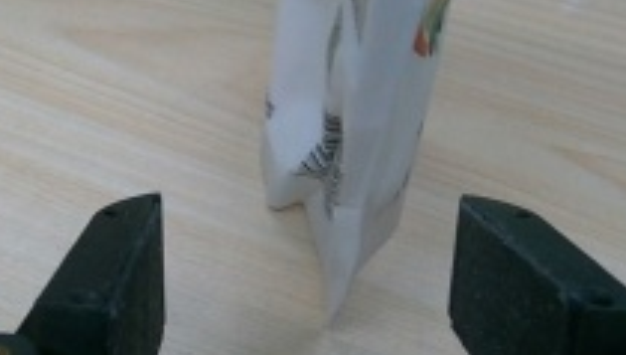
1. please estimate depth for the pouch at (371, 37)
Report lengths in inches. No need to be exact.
roughly 4 inches
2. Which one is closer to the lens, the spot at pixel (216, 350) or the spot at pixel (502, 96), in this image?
the spot at pixel (216, 350)
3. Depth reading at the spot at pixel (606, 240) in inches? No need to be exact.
roughly 7 inches
